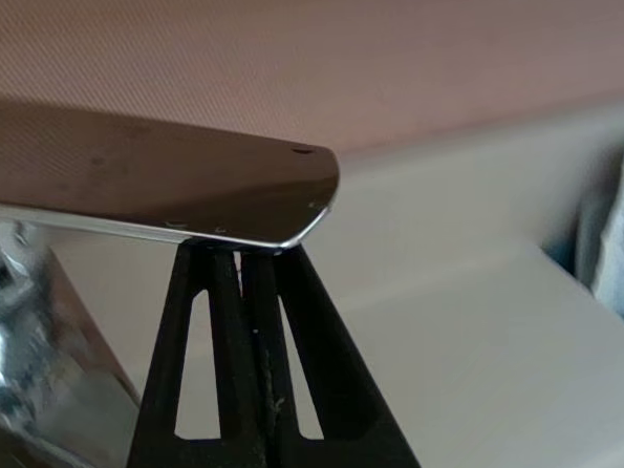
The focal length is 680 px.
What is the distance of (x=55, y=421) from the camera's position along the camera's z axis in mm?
154

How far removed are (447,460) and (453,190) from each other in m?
0.123

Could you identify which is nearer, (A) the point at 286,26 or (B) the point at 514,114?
(A) the point at 286,26

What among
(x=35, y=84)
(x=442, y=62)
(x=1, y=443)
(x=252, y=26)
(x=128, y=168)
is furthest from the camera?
(x=442, y=62)

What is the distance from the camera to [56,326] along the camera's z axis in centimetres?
15.6

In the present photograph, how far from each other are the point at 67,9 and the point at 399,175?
0.162m

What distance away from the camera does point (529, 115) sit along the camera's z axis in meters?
0.353

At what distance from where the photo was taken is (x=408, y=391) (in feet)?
0.996

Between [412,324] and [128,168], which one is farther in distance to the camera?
[412,324]

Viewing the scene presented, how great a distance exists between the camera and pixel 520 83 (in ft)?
1.104

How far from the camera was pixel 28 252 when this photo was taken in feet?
0.463

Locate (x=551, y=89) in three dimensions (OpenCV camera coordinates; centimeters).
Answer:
(10.9, -6.7, 35.0)

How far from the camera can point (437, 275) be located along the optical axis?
361 millimetres

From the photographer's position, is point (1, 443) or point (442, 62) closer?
point (1, 443)

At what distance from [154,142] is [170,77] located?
0.102 metres

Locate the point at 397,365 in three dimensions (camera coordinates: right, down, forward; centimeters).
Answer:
(3.7, 5.9, 31.4)

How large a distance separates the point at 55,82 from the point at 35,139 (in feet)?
0.272

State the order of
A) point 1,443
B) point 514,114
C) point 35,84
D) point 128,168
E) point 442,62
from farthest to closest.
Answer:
point 514,114, point 442,62, point 35,84, point 1,443, point 128,168

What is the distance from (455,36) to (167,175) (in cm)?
20.3

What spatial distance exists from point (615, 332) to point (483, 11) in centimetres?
16.7

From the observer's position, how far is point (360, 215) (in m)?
0.309

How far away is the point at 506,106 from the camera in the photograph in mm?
339

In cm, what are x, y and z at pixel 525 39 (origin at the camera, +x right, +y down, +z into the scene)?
(9.0, -8.4, 32.2)
